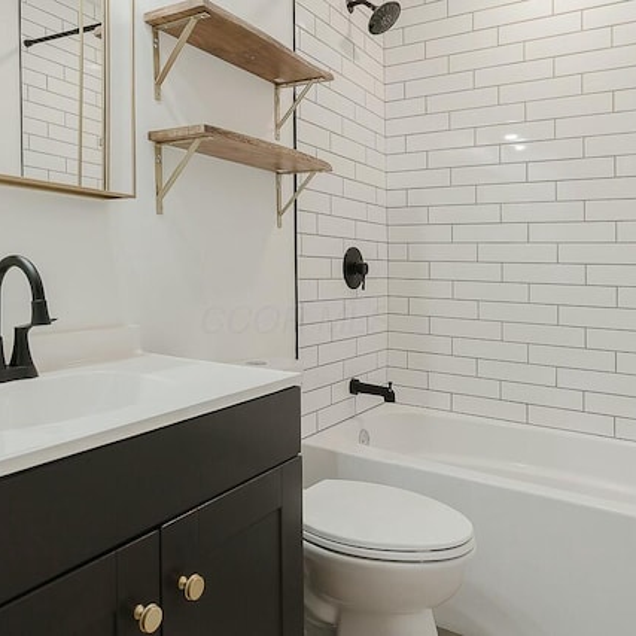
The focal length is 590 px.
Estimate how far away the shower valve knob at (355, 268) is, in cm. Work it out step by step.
Edge pixels: (354, 246), (354, 290)
Actual size ≈ 18.5 cm
Apparent size = 290 - 246 = 44 px
Distance = focal length · actual size / apparent size = 590 · 18.5 / 44 = 248.1 cm
